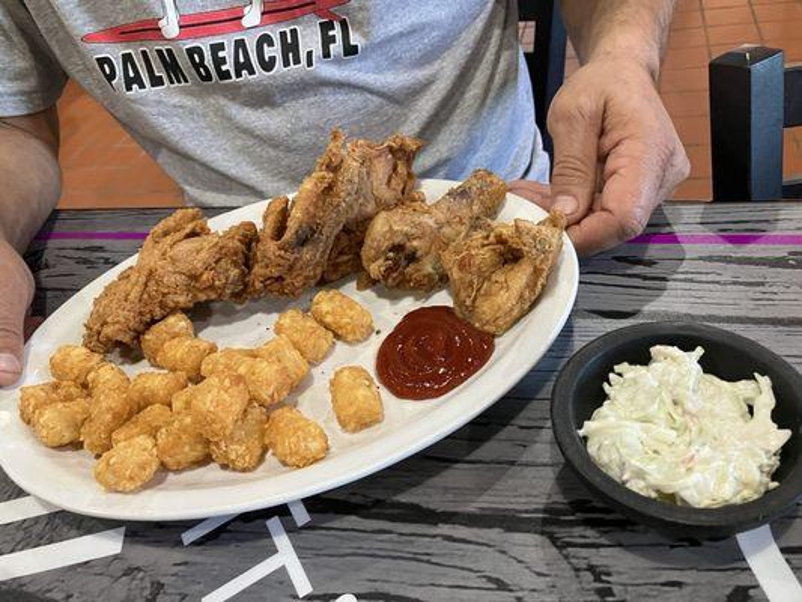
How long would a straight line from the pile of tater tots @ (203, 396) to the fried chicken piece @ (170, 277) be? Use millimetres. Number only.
98
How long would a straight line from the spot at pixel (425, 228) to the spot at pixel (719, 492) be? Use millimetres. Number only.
213
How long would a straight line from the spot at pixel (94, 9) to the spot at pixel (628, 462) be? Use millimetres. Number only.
444
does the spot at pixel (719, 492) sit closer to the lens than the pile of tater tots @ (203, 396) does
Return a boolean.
true
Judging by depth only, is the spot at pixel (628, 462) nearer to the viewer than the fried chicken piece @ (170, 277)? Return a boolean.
true
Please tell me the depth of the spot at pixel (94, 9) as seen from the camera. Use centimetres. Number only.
70.1
